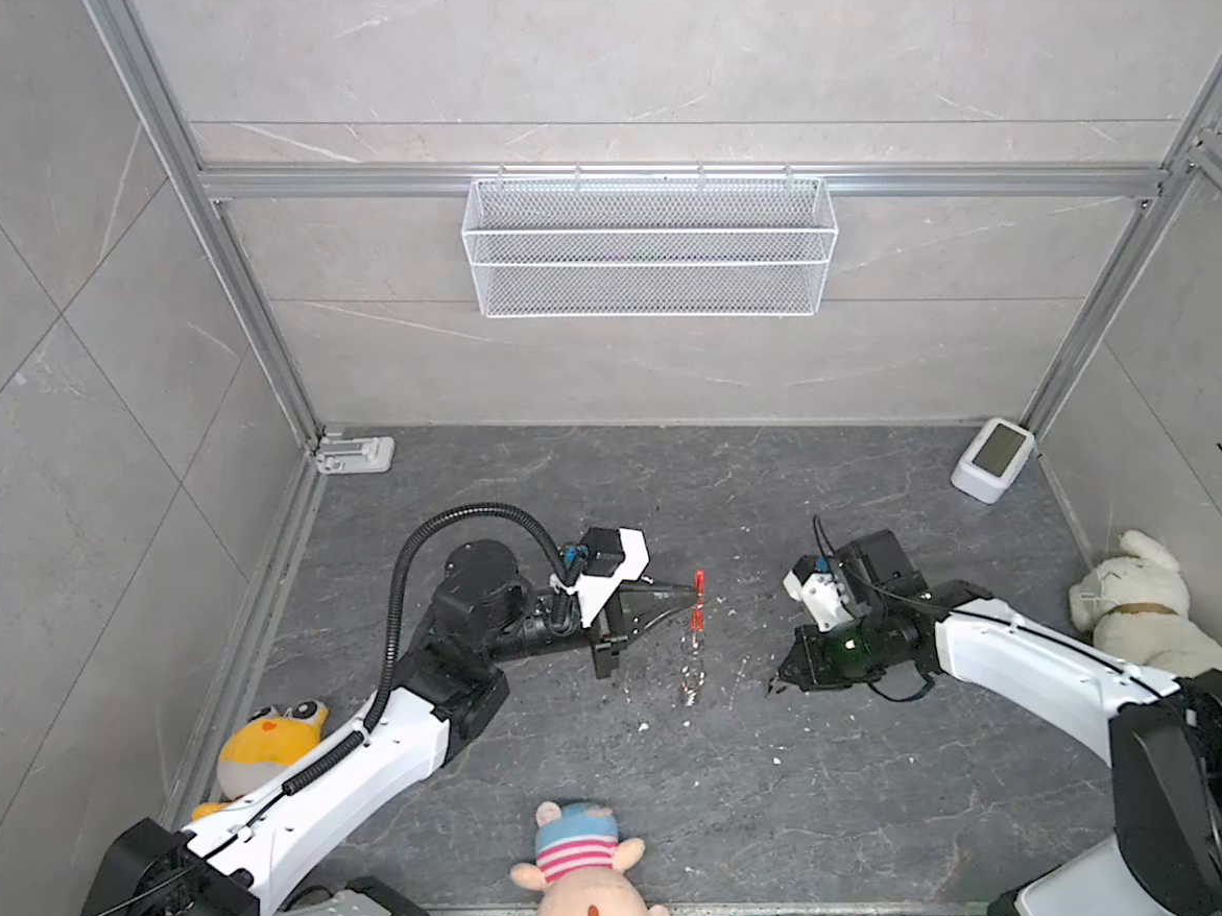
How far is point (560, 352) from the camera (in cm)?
116.9
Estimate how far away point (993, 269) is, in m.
1.061
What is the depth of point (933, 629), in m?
0.645
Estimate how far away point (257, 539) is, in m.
1.149
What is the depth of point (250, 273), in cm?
104.4
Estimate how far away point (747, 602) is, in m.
1.031
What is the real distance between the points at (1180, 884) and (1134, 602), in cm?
56.2
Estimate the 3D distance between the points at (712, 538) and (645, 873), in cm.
45.8
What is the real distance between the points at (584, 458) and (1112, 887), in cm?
85.3
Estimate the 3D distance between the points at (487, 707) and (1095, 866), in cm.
46.9
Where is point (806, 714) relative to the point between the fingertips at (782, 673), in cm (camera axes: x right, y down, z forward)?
3.4, 5.6, 2.8
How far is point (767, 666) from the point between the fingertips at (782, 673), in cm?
7.3
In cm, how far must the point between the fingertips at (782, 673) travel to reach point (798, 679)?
9.3
